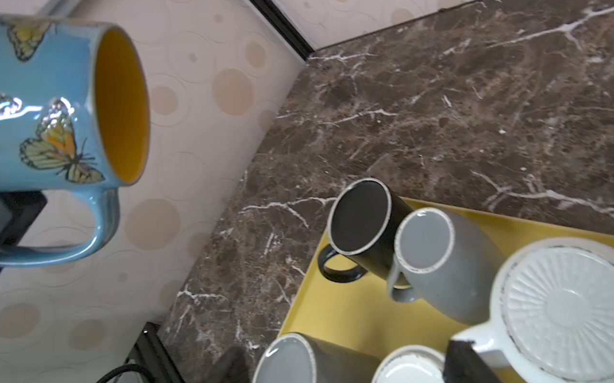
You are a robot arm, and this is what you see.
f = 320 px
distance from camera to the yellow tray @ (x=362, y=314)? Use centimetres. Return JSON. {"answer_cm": 38}
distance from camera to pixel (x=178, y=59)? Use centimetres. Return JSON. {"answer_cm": 74}
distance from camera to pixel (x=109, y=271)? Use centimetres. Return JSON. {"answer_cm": 71}
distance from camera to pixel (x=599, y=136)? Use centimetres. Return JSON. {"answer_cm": 28}
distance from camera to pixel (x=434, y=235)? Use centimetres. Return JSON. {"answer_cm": 24}
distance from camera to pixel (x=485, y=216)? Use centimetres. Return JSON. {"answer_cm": 31}
